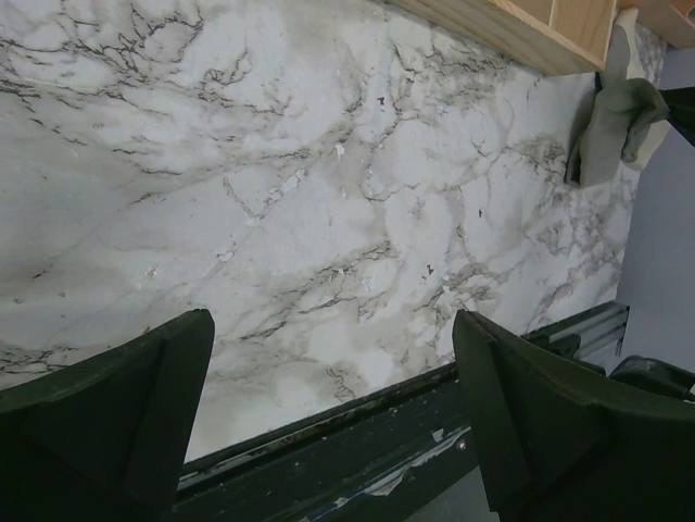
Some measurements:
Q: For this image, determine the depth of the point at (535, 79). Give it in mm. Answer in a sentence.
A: That's 397 mm.
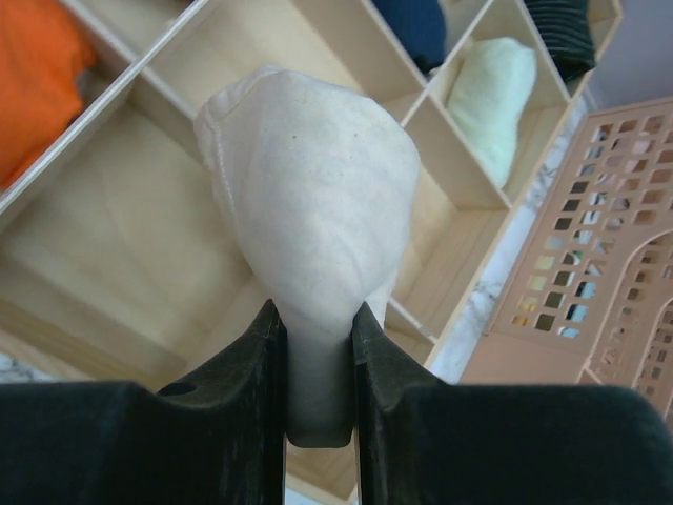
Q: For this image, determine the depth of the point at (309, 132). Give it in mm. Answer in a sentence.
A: That's 107 mm.
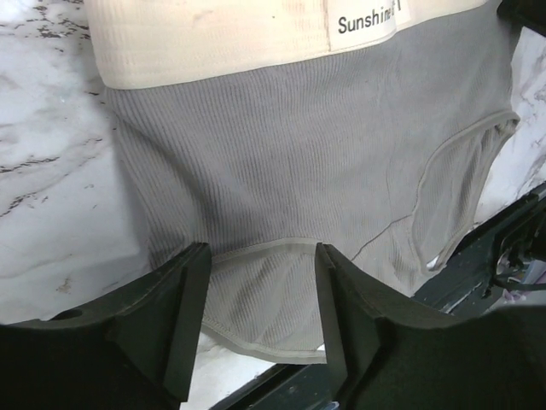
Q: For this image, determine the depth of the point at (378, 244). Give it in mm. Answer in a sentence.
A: That's 230 mm.
